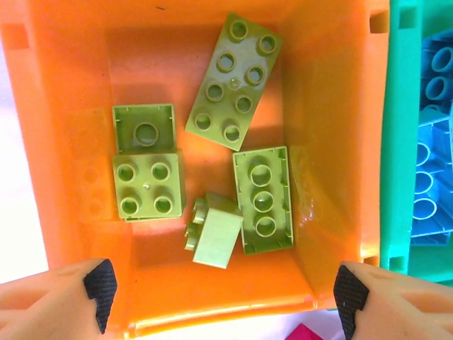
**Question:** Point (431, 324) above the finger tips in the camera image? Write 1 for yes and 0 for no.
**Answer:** 0.

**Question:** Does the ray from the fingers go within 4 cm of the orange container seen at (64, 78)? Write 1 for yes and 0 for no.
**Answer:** 0

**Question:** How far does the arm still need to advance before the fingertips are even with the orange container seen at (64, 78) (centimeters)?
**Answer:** 3.3 cm.

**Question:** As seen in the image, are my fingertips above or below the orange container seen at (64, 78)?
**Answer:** Below.

